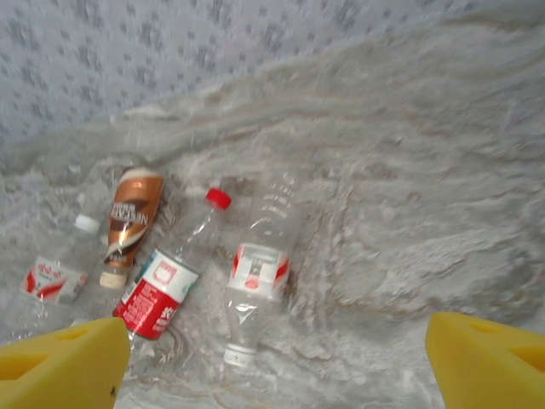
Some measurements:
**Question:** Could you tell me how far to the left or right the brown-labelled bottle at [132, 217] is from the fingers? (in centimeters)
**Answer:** 18.7 centimetres left

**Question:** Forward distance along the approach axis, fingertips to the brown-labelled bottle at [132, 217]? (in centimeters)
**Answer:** approximately 32.2 centimetres

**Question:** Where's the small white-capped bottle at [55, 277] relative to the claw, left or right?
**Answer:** left

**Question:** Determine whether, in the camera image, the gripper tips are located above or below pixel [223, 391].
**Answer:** above

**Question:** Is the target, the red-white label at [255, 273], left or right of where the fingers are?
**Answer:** left

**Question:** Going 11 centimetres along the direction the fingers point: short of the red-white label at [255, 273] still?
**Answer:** yep

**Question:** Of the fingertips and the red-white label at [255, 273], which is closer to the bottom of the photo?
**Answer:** the fingertips

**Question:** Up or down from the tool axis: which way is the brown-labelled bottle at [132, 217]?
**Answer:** down

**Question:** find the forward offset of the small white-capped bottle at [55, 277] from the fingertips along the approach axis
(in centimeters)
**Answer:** approximately 28.0 centimetres

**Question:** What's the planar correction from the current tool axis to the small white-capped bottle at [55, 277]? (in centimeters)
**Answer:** 28.4 centimetres left / 19.6 centimetres down

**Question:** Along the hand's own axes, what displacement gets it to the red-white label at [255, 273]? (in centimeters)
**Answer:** 1.8 centimetres left / 13.7 centimetres down / 21.0 centimetres forward

